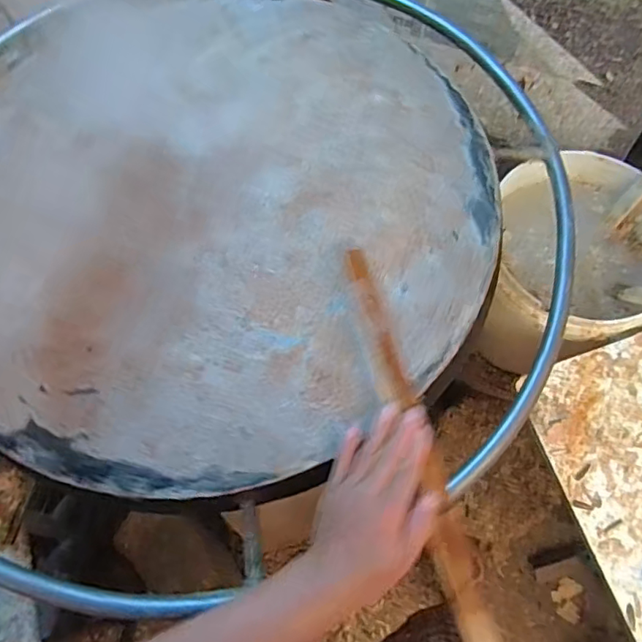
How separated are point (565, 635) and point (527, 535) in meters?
0.210

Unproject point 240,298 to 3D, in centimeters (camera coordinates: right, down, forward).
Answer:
(-8.1, -2.4, 54.6)

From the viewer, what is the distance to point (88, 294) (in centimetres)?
56.0

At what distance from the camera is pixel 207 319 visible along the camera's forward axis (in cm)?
54.0

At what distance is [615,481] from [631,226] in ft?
1.278

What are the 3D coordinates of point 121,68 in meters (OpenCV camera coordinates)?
(-0.237, -0.303, 0.645)

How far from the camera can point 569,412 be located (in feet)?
2.155

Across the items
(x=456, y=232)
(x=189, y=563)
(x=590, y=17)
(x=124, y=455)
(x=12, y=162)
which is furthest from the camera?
(x=189, y=563)

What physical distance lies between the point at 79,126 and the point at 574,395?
0.683 metres

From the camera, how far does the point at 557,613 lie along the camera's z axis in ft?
3.791

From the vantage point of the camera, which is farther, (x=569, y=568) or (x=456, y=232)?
(x=569, y=568)

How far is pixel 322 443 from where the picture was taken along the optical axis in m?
0.488

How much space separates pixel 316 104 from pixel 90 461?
0.451m

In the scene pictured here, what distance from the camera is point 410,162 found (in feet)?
1.949

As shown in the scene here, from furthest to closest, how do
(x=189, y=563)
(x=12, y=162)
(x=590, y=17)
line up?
(x=189, y=563) > (x=590, y=17) > (x=12, y=162)

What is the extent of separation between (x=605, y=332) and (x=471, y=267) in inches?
11.45

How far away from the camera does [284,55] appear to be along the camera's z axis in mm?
655

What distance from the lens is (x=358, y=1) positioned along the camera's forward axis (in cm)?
93.3

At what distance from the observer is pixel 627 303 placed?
2.400 feet

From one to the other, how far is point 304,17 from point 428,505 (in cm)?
61.6

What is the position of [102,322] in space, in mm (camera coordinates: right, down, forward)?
(-219, 0, 549)

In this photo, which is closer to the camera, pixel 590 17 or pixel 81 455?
pixel 81 455

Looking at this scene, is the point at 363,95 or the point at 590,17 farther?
the point at 590,17
